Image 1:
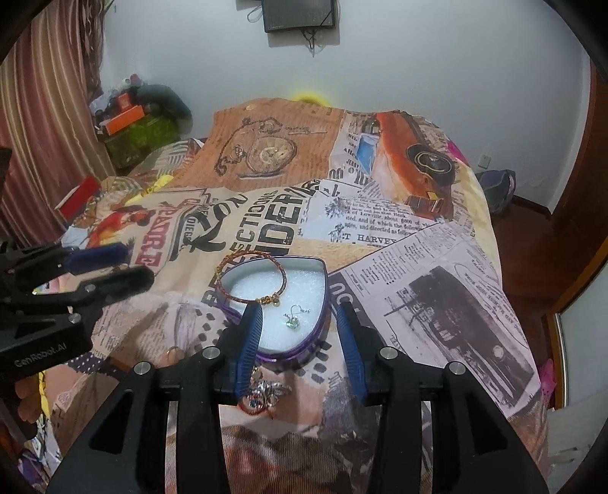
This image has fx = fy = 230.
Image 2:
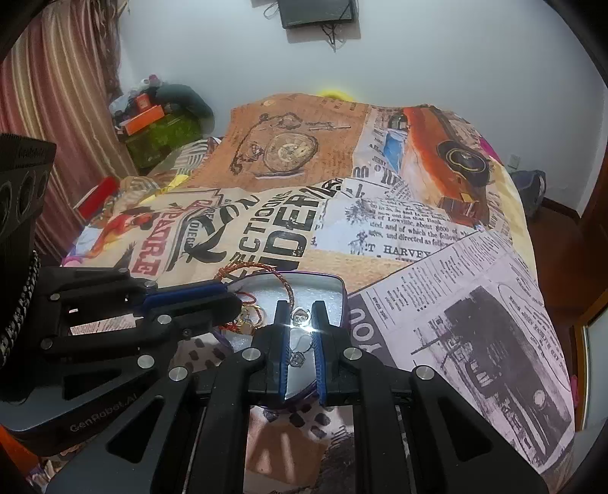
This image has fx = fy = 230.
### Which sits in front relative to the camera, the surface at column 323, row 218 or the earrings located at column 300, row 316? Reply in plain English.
The earrings located at column 300, row 316 are in front.

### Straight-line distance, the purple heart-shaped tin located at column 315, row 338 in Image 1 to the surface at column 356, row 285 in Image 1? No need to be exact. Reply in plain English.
Looks like 83mm.

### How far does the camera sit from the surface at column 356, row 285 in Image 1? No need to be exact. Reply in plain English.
The surface at column 356, row 285 in Image 1 sits about 229mm away.

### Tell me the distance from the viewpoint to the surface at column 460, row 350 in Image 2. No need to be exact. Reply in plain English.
The depth is 131mm.

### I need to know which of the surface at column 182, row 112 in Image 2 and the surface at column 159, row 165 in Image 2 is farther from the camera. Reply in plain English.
I think the surface at column 182, row 112 in Image 2.

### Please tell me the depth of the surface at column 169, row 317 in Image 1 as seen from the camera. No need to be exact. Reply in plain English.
201mm or so.

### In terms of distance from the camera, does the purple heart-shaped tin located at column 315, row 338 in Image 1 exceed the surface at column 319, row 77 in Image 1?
No.

